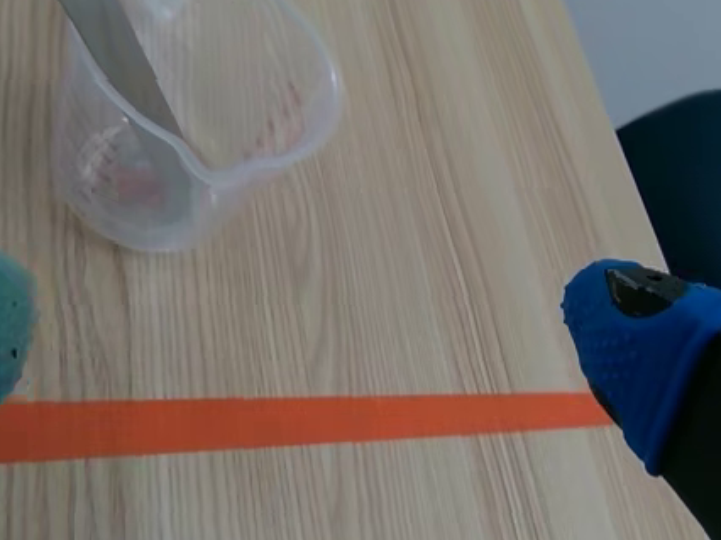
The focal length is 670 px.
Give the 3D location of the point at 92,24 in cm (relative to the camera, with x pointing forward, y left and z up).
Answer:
(19.2, 7.8, 7.2)

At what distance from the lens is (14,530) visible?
20.5 cm

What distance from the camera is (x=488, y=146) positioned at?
1.421 ft

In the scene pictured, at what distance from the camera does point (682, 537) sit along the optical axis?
1.233 feet

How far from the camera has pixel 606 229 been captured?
1.547ft

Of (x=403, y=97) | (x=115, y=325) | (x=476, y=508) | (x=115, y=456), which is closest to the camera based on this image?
(x=115, y=456)

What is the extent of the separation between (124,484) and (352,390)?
0.346 feet

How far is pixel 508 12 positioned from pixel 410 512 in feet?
1.330

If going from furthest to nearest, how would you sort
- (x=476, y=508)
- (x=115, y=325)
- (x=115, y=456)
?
(x=476, y=508) → (x=115, y=325) → (x=115, y=456)

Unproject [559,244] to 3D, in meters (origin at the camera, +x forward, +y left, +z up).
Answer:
(0.431, -0.129, 0.017)

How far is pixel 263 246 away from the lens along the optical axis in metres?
0.302

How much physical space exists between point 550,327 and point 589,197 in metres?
0.134

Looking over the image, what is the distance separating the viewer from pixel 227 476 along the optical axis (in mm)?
249

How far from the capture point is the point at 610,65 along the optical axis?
0.953 metres

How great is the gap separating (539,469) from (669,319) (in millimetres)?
269

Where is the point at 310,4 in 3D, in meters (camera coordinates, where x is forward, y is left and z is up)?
(0.394, 0.030, 0.159)

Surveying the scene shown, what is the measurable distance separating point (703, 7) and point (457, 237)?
705 millimetres

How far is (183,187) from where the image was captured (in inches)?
11.01

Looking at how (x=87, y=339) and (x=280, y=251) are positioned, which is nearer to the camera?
(x=87, y=339)

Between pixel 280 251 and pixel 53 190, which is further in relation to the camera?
pixel 280 251

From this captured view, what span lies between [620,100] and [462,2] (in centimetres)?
56.8

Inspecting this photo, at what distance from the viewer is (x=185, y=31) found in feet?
1.085

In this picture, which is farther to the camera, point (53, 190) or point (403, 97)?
point (403, 97)
